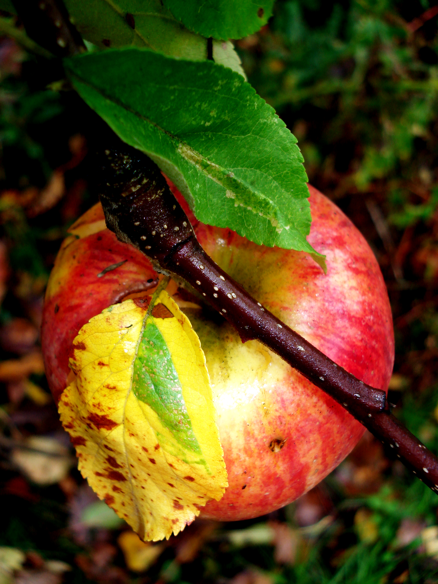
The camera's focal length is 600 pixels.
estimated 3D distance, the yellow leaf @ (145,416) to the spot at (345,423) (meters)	0.05
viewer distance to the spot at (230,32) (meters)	0.12
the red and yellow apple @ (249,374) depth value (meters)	0.13
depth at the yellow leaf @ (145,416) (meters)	0.12
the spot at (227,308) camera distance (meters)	0.12
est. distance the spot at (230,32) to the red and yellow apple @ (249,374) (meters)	0.07
